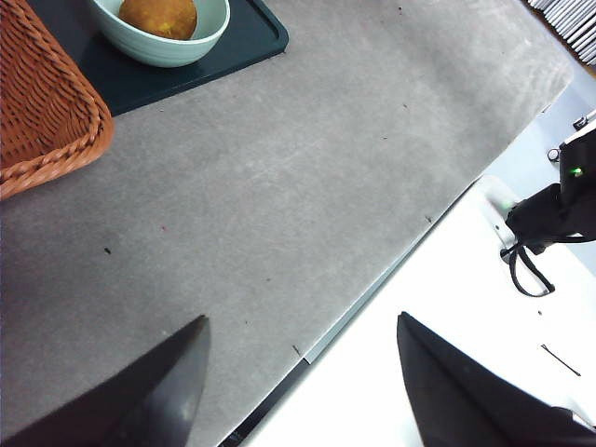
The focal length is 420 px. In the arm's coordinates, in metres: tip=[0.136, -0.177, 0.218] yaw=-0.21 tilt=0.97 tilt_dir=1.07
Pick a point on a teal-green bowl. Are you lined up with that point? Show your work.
Teal-green bowl: at (154, 50)
Where the gripper would land if it went straight down: (190, 417)
Error right in the picture ≈ -0.074 m
Error up in the picture ≈ 0.262 m
Picture right, in the arm's axes = (cos(yaw), sin(yaw)) = (cos(-0.21), sin(-0.21)) = (0.978, -0.208)
Picture up, in the arm's axes = (-sin(yaw), cos(yaw)) = (0.208, 0.978)
Move = error right × picture right + error up × picture up = -0.074 × (0.978, -0.208) + 0.262 × (0.208, 0.978) = (-0.018, 0.272) m
Goal = tip + move = (0.136, -0.177) + (-0.018, 0.272) = (0.118, 0.095) m
Length of the move = √((-0.018)² + 0.272²) = 0.273 m
Lined up (within 0.02 m)? 0.273 ≥ 0.02, so no
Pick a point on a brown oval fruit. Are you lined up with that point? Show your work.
Brown oval fruit: at (170, 19)
Where the gripper would land if it went straight down: (190, 417)
Error right in the picture ≈ -0.068 m
Error up in the picture ≈ 0.303 m
Picture right, in the arm's axes = (cos(yaw), sin(yaw)) = (cos(-0.21), sin(-0.21)) = (0.978, -0.208)
Picture up, in the arm's axes = (-sin(yaw), cos(yaw)) = (0.208, 0.978)
Move = error right × picture right + error up × picture up = -0.068 × (0.978, -0.208) + 0.303 × (0.208, 0.978) = (-0.003, 0.310) m
Goal = tip + move = (0.136, -0.177) + (-0.003, 0.310) = (0.133, 0.133) m
Length of the move = √((-0.003)² + 0.310²) = 0.310 m
Lined up (within 0.02 m)? 0.310 ≥ 0.02, so no
